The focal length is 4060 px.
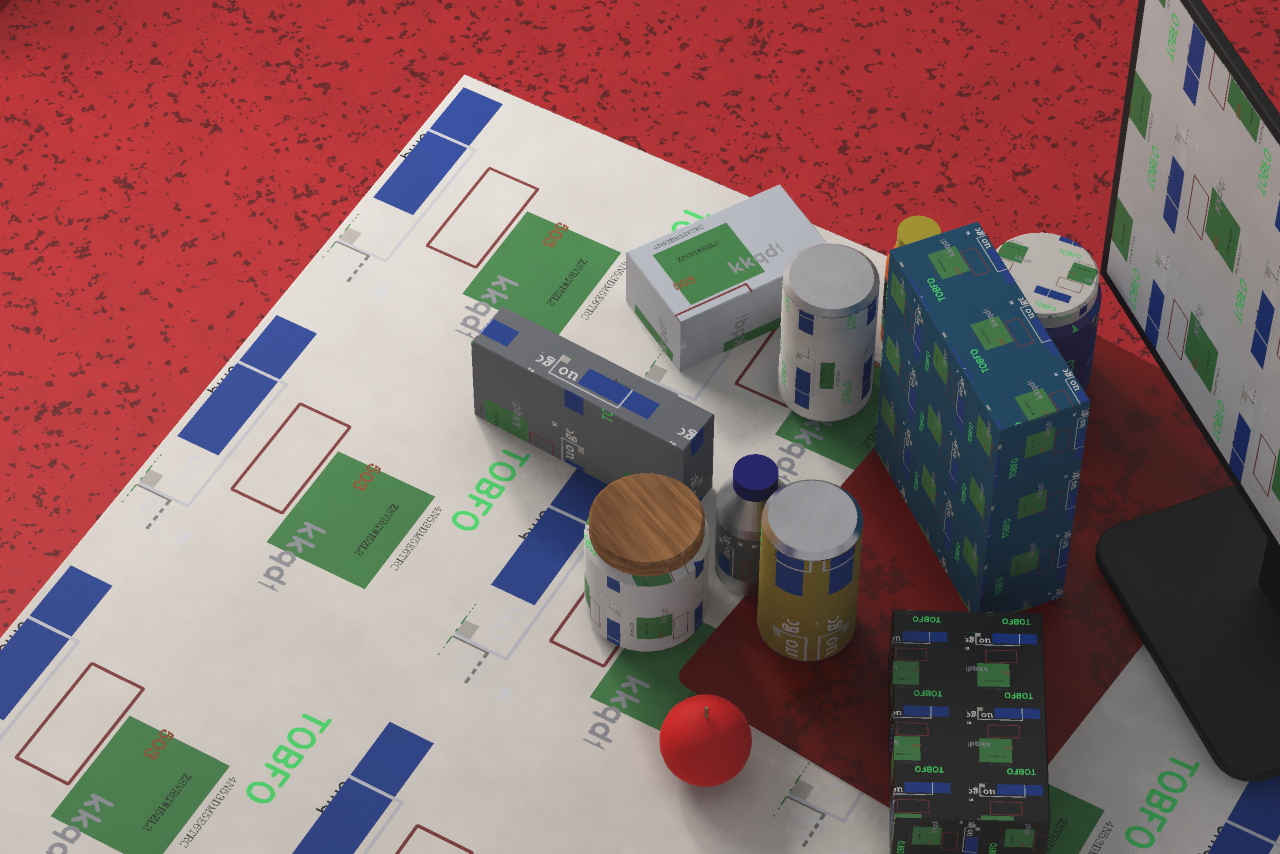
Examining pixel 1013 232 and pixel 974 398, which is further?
pixel 1013 232

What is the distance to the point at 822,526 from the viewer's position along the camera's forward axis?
2628 millimetres

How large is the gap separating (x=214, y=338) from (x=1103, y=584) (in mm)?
1339

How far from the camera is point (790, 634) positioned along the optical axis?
105.70 inches

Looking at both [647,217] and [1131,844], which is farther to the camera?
[647,217]

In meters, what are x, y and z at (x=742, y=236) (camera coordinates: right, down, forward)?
(0.072, -0.135, 2.871)

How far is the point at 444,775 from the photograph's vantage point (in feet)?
8.71

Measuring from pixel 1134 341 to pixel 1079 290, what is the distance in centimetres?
111.2

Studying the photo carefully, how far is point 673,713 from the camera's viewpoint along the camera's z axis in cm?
263.0

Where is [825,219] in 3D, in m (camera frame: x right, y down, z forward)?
(0.181, -0.202, 3.959)

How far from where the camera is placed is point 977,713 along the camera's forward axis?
2.61 m

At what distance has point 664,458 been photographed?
2739 millimetres

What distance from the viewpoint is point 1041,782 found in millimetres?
2578

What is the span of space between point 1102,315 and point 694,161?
0.44 m

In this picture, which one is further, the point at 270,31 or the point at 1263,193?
the point at 270,31

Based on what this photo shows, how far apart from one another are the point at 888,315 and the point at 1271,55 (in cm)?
150.4

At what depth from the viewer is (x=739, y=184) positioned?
13.080 ft

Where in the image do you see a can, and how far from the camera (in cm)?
(809,570), 262.5 cm
